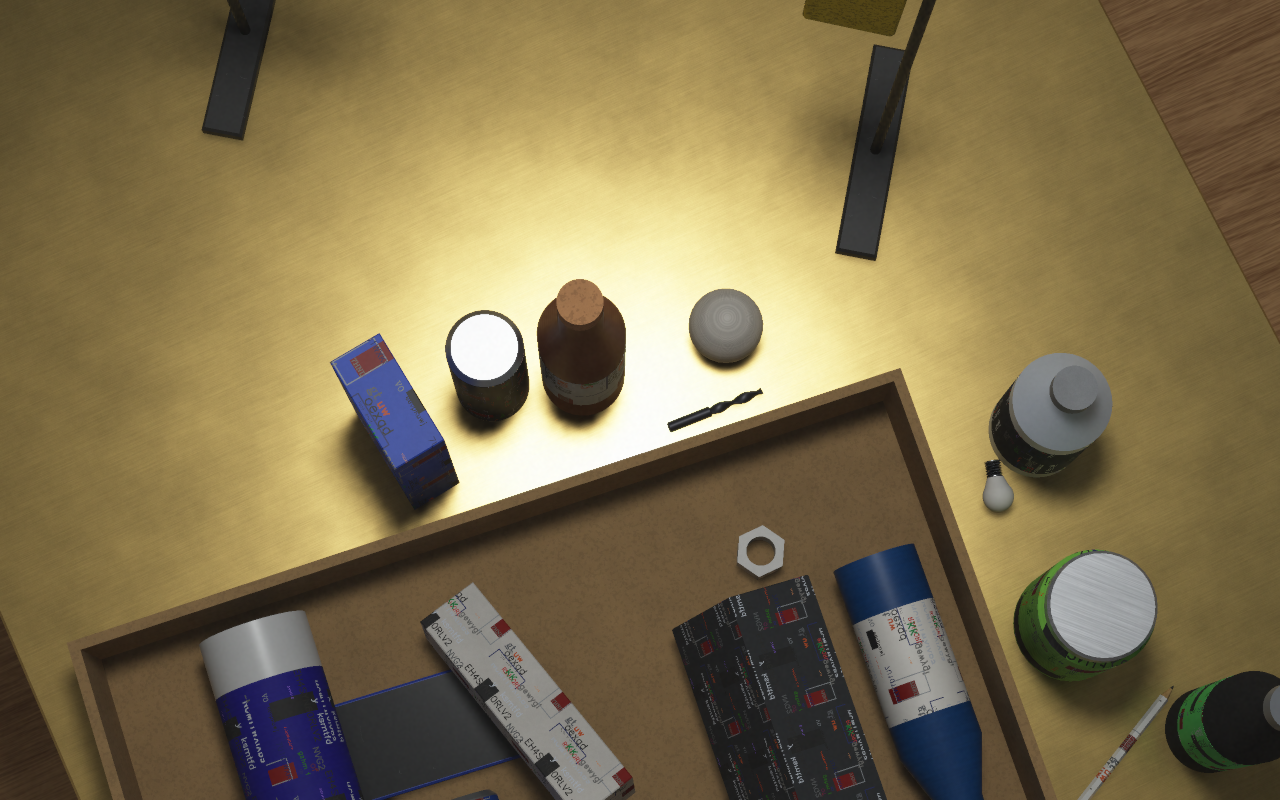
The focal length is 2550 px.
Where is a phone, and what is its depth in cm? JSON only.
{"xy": [419, 736], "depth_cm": 177.8}
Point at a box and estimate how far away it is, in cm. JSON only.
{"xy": [396, 420], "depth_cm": 165.2}
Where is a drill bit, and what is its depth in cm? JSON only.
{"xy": [711, 410], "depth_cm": 183.0}
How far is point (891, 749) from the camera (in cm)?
178.9
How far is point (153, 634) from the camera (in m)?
1.763
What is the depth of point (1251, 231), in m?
2.574
